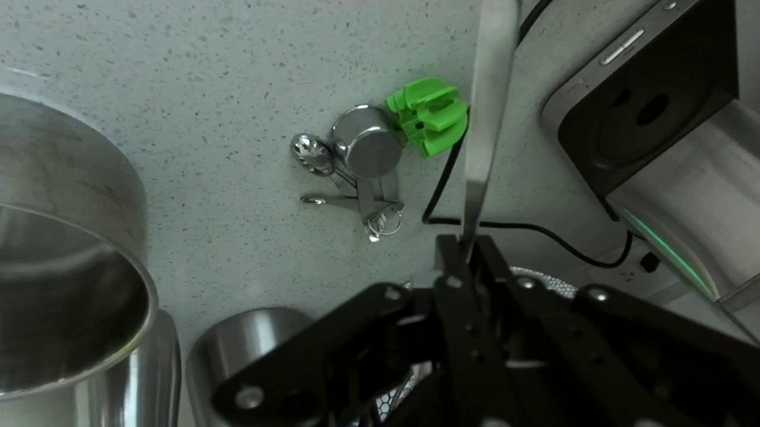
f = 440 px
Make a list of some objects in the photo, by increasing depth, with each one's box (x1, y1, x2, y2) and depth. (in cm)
- large stainless steel pot: [0, 95, 157, 399]; 30.0 cm
- green plastic clip: [386, 77, 467, 158]; 32.2 cm
- metal measuring spoon: [292, 133, 356, 195]; 34.6 cm
- metal measuring spoon: [300, 196, 403, 212]; 40.8 cm
- stainless steel canister: [186, 308, 311, 427]; 45.5 cm

